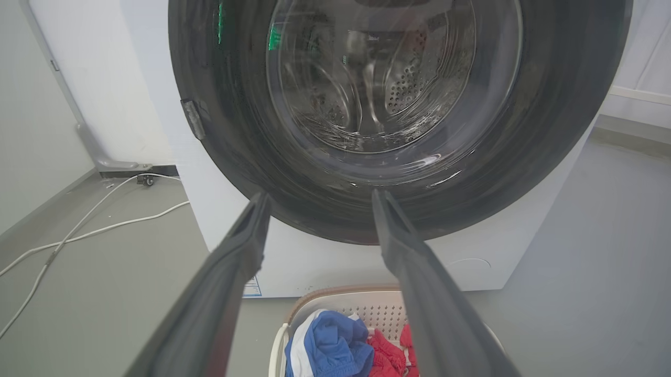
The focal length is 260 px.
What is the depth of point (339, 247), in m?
0.469
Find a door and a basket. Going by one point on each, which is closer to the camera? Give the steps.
Door: pixel (230, 141), depth ~ 32.2 cm
Basket: pixel (367, 300), depth ~ 45.2 cm
Comparison: 32.2 < 45.2
Closer: door
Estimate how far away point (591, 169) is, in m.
1.007
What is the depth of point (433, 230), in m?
0.386
